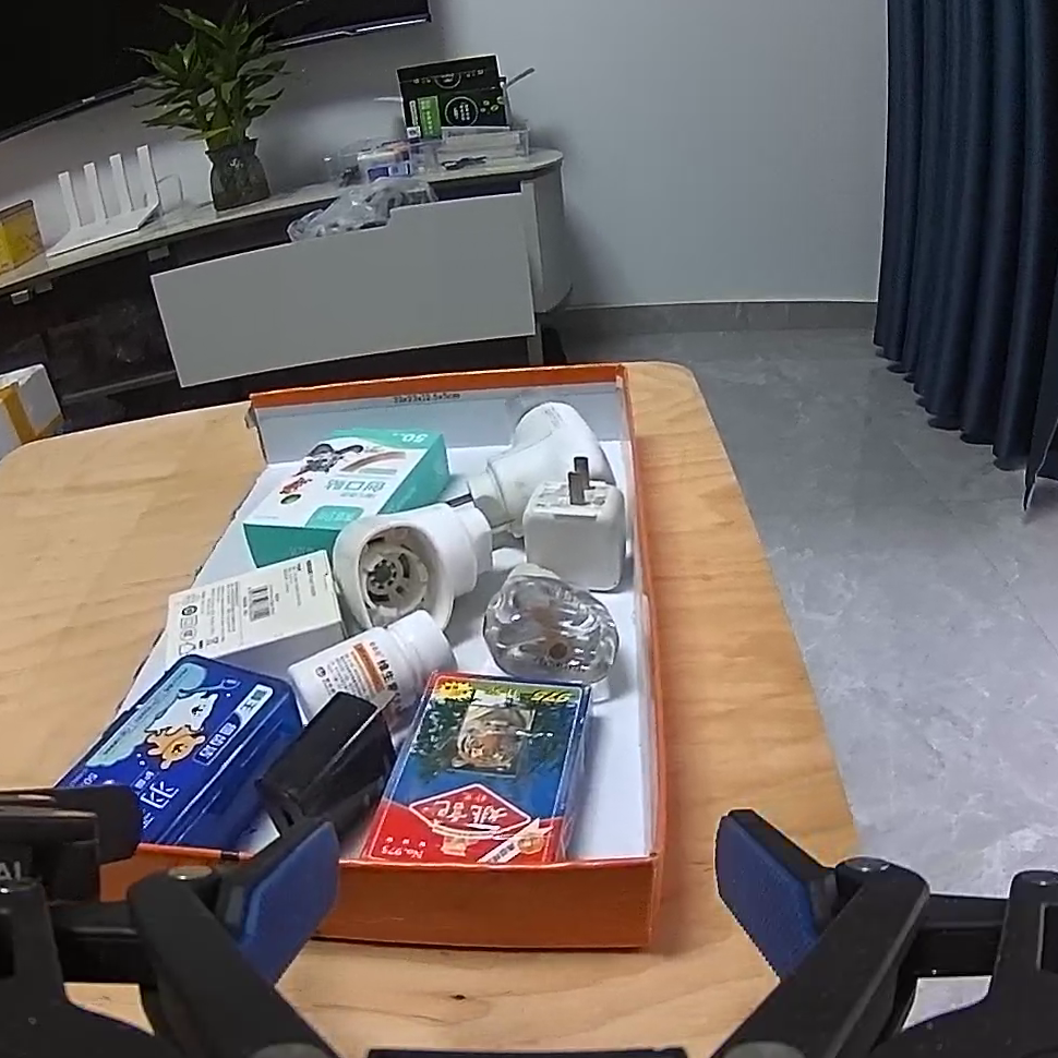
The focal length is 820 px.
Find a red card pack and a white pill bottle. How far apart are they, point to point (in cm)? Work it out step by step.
Red card pack: at (484, 769), depth ~ 25.6 cm
White pill bottle: at (375, 665), depth ~ 28.5 cm
Difference across the image ~ 5.1 cm
Depth difference = 28.5 - 25.6 = 2.9 cm
Straight-line distance = sqrt(difference across the image**2 + depth difference**2) = sqrt(5.1**2 + 2.9**2) = 5.9 cm
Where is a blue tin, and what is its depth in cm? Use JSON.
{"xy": [182, 753], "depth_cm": 25.4}
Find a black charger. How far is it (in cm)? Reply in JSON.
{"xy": [331, 758], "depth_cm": 24.8}
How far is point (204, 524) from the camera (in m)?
0.446
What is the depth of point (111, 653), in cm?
35.8
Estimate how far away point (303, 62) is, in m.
1.265
